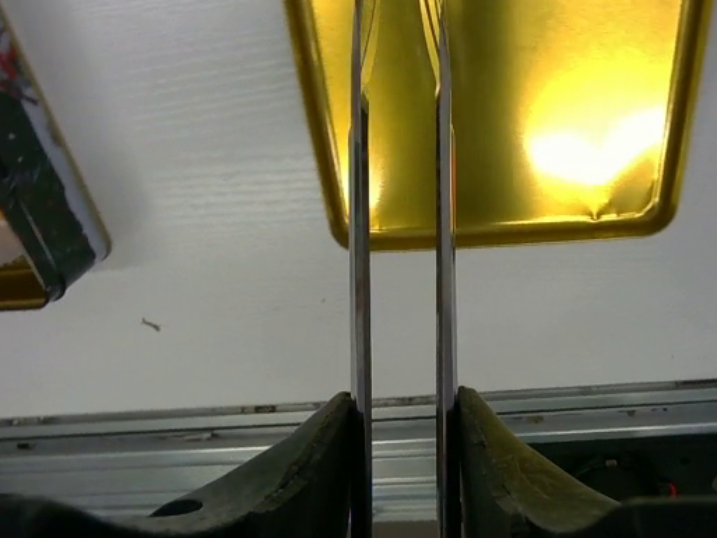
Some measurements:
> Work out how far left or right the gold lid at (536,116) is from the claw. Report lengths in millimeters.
58 millimeters right, more or less.
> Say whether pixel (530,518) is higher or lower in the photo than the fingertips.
Pixel (530,518) is lower in the photo.
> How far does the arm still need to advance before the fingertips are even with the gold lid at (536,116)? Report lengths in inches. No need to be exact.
The gold lid at (536,116) is 6 inches ahead.
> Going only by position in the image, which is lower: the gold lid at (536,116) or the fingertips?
The fingertips are lower in the image.
